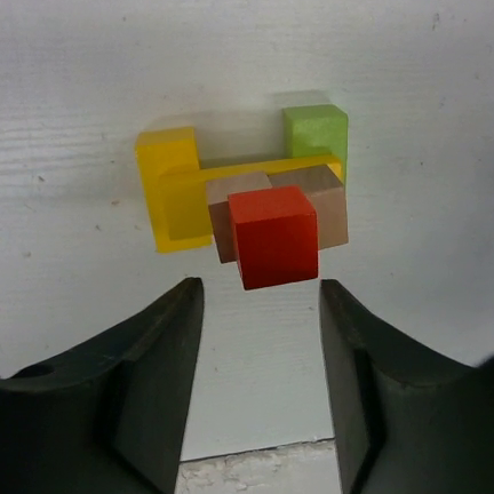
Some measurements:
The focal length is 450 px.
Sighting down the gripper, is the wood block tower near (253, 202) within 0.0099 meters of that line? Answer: No.
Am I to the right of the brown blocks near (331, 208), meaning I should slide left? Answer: No.
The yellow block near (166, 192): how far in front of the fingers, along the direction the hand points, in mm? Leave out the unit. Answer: 52
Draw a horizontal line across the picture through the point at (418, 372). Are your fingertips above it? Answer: Yes.
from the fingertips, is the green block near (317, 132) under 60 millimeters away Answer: No.
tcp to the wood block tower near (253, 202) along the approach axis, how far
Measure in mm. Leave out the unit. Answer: 27
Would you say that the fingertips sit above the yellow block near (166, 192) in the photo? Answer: No.
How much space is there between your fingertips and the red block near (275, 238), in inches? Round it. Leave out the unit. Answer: 1
